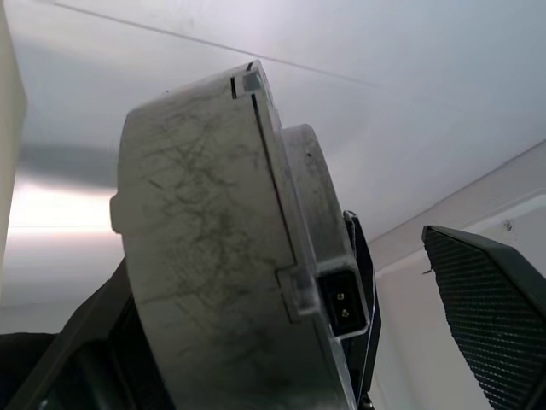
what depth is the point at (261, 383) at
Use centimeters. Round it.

About 6 cm

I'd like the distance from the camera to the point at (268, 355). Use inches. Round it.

About 2 in

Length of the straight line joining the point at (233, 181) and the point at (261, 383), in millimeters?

About 36 mm

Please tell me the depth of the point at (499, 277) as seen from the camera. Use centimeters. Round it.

About 7 cm

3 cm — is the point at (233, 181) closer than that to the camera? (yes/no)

No

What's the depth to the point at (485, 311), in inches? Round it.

About 3 in

